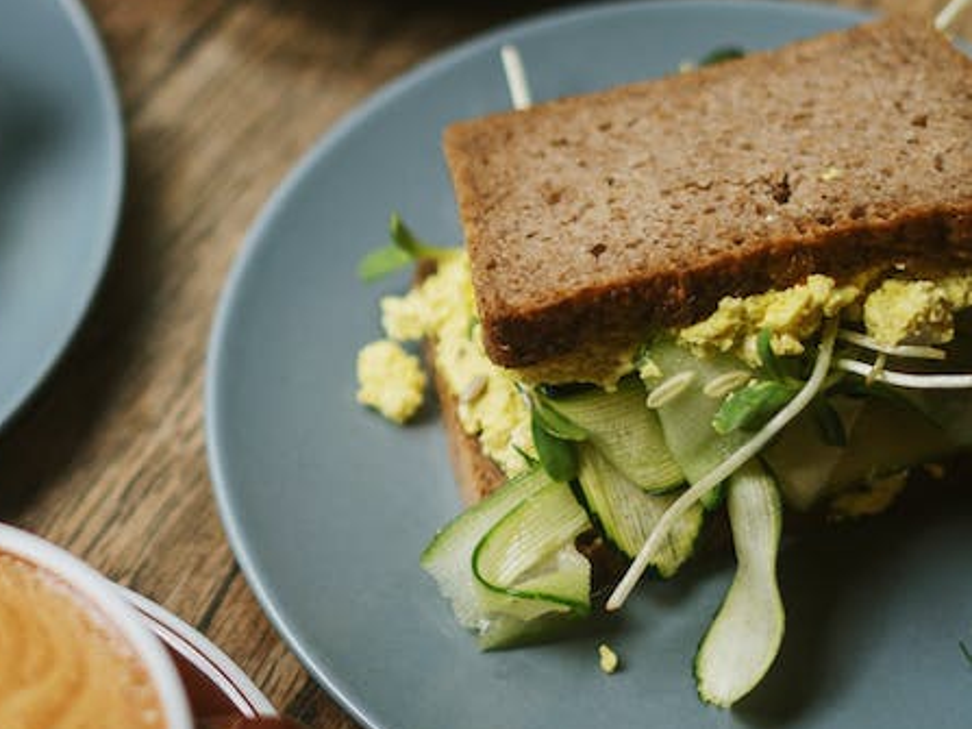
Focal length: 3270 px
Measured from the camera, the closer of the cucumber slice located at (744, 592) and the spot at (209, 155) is the cucumber slice located at (744, 592).
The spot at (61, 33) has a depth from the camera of 65.8cm.
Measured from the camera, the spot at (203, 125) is 66.8cm away.
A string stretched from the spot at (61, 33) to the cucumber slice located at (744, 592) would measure 18.4cm.
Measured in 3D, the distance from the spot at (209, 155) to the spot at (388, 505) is 10.3cm.
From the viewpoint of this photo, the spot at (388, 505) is 59.2cm away.
